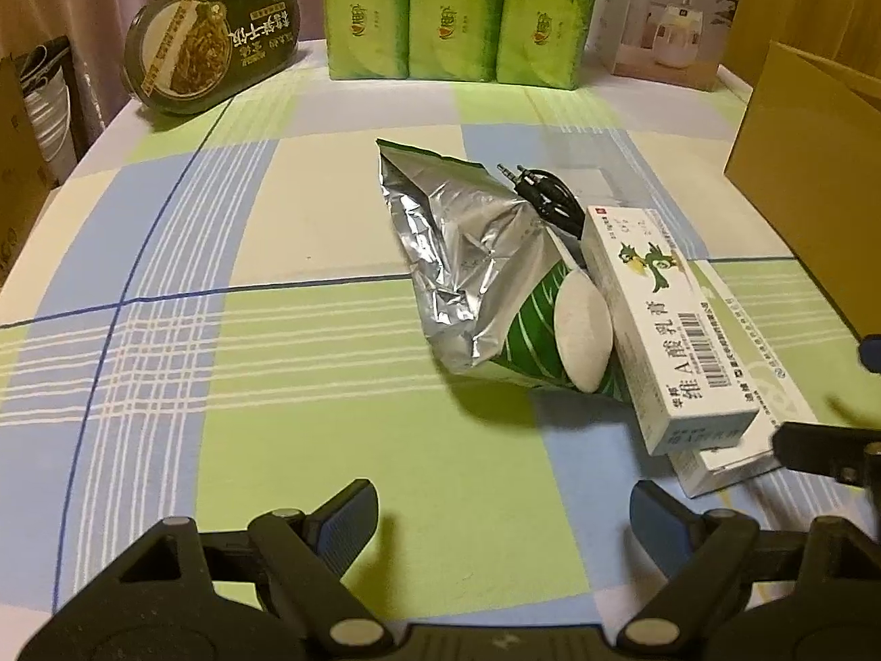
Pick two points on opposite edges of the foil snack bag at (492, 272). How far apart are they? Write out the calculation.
Physical size ~ 7.3 cm
Opposite edges: (415, 295), (567, 250)
Size in pixels = sqrt((567 - 415)**2 + (295 - 250)**2) = 159 px
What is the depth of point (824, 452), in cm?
15.3
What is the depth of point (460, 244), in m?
0.234
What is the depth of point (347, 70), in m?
0.414
